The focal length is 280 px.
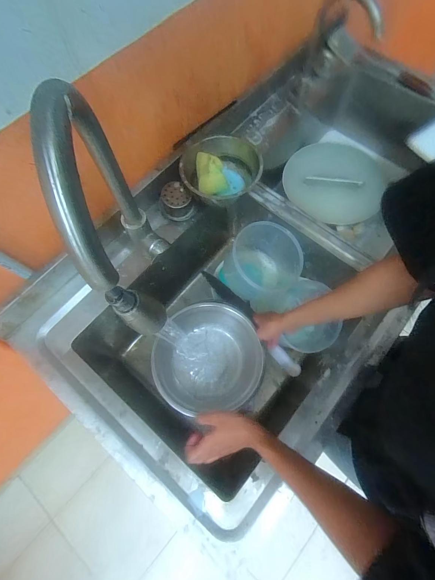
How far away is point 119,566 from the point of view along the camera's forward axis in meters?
0.989

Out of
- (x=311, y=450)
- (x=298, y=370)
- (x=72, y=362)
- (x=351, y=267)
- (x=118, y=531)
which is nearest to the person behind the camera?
(x=311, y=450)

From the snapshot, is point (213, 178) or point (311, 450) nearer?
point (311, 450)

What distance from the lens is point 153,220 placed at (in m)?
0.633

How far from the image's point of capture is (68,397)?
0.502 meters

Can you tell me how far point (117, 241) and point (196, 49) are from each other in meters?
0.376

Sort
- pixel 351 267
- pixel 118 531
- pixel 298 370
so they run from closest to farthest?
pixel 351 267
pixel 298 370
pixel 118 531

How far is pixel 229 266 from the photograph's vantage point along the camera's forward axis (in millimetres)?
755

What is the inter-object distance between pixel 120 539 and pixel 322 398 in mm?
1058

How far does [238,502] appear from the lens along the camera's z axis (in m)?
0.441

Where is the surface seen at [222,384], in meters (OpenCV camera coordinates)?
(0.013, 0.213, 0.618)

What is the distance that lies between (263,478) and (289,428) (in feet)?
0.298

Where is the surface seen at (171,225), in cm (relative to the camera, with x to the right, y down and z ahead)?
(-10.4, -14.5, 64.3)

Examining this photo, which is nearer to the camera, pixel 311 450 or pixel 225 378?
pixel 311 450

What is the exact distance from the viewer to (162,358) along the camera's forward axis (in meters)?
0.630

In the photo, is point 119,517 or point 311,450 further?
point 119,517

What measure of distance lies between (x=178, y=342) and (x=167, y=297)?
16.9cm

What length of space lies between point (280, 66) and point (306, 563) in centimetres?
160.5

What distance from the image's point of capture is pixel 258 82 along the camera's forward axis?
0.663 meters

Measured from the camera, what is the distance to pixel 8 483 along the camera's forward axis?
1030 millimetres

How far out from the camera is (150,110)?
522 mm

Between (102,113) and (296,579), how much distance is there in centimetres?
152.1

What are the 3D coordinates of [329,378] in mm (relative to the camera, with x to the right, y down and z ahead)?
(210, 166, 509)
